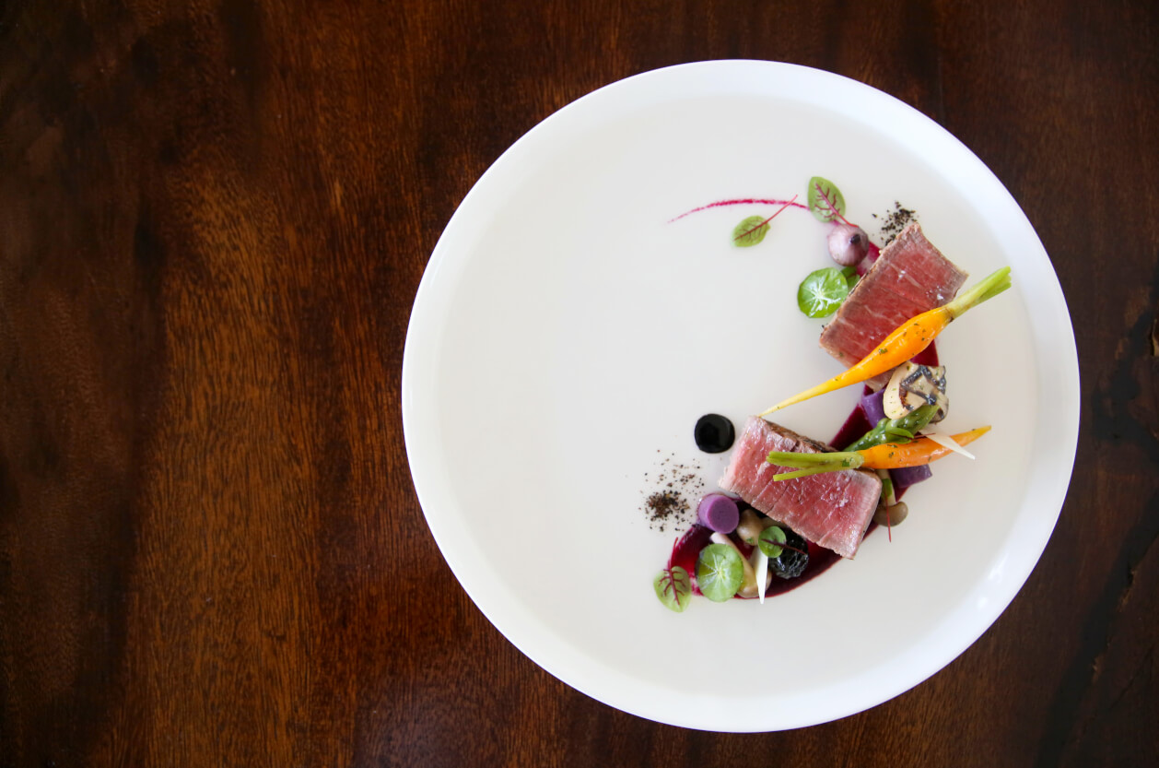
How much is the distance from the spot at (774, 196) to the yellow baby carrot @ (907, 339)? A rough figure will do. Reply in plain English.
81 millimetres or so.
depth from camera for the yellow baby carrot @ (907, 339)
A rough figure will do. Reply in plain English.
306 millimetres.
In three-dimensional space, how far apart are the beef fillet piece @ (803, 495) and the white ceramic plate @ (727, 336)? A rough figure will do. Reply in plain English.
About 75 millimetres, straight-line.
What's the spatial distance between the spot at (732, 641) and the spot at (896, 402)? A rough figure will do. Reply in plain English.
Straight line: 122 millimetres.
How far from the camera would you say the spot at (732, 641) is? A rough figure will do. Reply in plain English.
I'd estimate 323 millimetres.
Give me the range from the camera to the white ceramic plate @ (727, 336). A rough figure will do. Reply in plain English.
It's roughly 323 millimetres from the lens.
